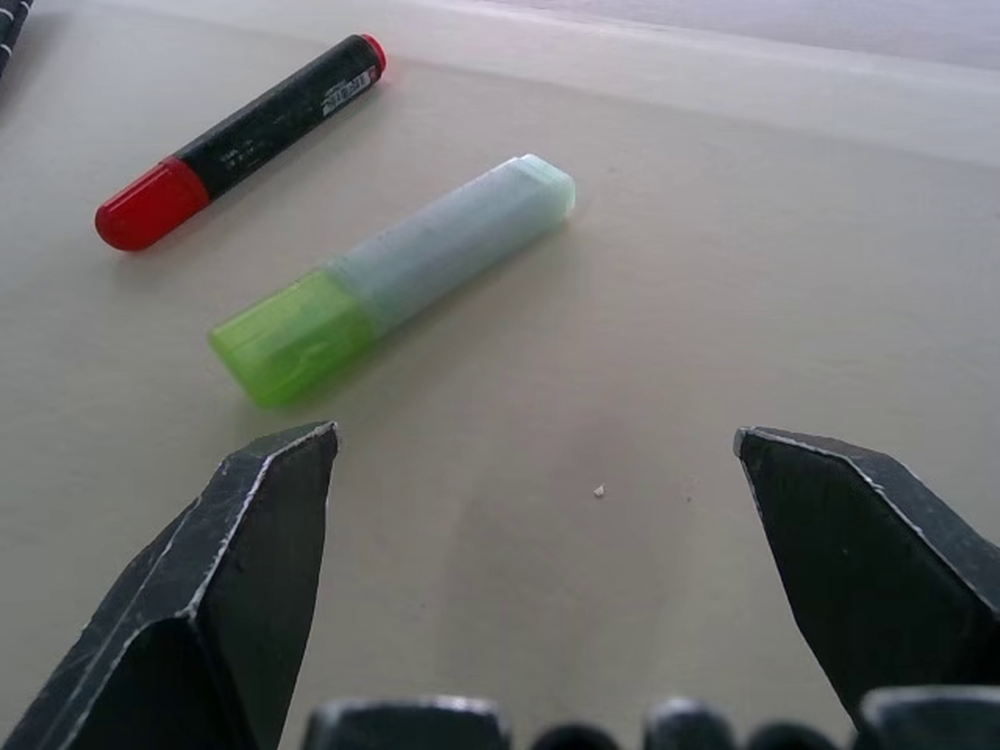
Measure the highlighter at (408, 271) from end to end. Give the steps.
Actual size ≈ 11.1 cm
Edges: (234, 376), (567, 176)
Apparent size = sqrt((567 - 234)^2 + (376 - 176)^2) = 388 px
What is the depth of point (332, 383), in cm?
16.6
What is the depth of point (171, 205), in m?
0.197
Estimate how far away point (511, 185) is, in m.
0.185
